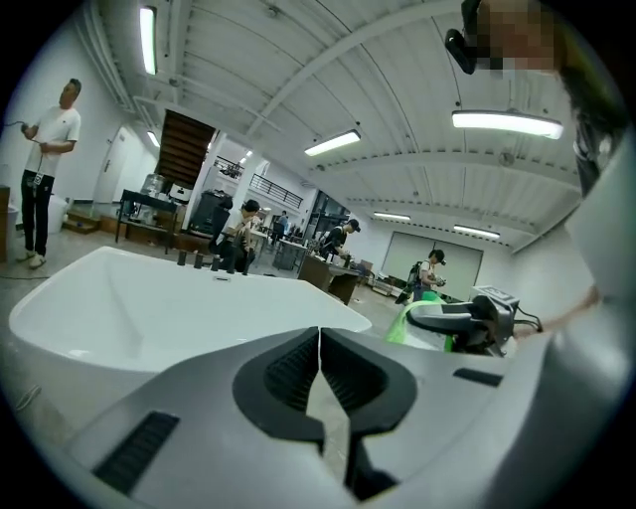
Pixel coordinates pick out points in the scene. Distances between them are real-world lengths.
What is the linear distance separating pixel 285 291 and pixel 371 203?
4.53 metres

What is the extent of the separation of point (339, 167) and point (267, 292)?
334.9 cm

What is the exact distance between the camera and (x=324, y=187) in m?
4.42

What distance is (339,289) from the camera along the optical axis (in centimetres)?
242.6

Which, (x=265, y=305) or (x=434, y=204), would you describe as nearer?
(x=265, y=305)

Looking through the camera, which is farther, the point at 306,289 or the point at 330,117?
the point at 330,117

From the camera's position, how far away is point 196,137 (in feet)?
8.19

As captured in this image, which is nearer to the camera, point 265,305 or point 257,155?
point 265,305

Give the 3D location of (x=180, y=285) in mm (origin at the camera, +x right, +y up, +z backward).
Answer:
(-601, -140, -520)

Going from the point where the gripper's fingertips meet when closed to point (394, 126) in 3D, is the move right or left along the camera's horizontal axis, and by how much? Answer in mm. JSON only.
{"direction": "right", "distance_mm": 1121}

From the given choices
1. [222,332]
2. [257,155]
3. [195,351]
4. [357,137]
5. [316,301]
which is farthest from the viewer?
[257,155]

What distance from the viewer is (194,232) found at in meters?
2.77

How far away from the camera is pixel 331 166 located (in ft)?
11.04

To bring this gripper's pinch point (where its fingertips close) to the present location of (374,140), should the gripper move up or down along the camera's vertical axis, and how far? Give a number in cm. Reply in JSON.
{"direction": "up", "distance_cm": 199.7}

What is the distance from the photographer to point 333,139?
2020 mm

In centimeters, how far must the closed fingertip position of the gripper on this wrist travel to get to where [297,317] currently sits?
62.5

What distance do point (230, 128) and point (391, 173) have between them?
11.777ft

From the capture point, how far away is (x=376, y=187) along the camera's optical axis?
146.97 inches

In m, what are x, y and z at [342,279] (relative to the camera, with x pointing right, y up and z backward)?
(0.419, -0.422, -2.417)

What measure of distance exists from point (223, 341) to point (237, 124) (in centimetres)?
389.8

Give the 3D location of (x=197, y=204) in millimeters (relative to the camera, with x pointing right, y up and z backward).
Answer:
(-2743, 1149, -2821)

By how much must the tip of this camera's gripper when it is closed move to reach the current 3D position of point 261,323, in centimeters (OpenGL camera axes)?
(-22.0, -21.5, -42.1)

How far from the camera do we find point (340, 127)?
208.8cm

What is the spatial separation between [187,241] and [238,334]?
3.28 m

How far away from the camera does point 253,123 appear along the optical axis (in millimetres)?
2205

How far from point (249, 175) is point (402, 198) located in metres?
3.99

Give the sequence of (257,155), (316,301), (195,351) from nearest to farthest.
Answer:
(195,351), (316,301), (257,155)
